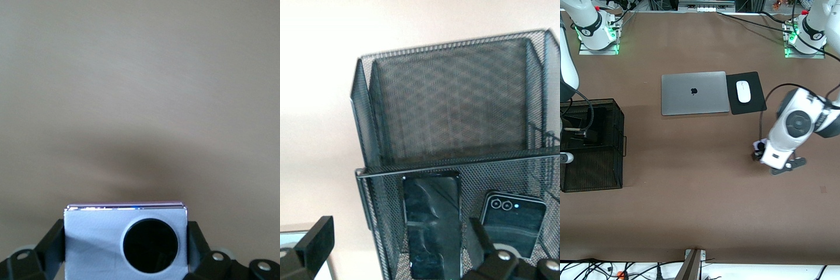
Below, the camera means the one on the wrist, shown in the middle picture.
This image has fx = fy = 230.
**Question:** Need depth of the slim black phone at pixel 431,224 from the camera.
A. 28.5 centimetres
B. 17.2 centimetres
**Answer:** A

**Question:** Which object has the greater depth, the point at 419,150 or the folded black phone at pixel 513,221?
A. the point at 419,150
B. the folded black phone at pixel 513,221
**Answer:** A

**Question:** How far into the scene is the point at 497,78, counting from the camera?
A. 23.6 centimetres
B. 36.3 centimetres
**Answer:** B

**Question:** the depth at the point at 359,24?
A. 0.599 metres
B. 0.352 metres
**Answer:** B

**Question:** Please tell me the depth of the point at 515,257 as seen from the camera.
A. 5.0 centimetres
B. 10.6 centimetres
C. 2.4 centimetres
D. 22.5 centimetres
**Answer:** B

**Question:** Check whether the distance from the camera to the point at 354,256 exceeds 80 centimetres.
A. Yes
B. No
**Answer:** B

